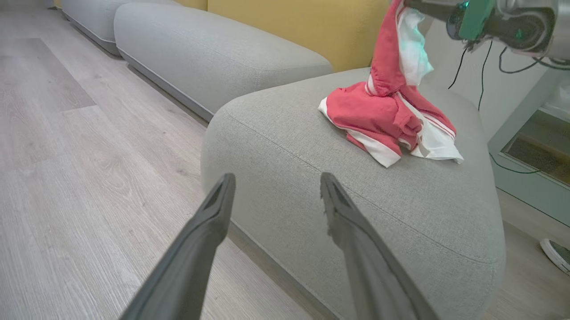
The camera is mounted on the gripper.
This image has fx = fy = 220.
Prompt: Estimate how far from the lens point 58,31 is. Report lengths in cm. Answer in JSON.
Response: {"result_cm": 155.6}

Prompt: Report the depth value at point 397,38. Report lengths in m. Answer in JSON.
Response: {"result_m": 0.337}

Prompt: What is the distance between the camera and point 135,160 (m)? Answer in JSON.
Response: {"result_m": 0.711}

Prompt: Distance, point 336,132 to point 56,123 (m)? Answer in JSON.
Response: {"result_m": 1.006}

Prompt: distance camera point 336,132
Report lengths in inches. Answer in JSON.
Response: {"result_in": 15.2}

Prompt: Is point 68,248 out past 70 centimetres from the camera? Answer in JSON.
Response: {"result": false}

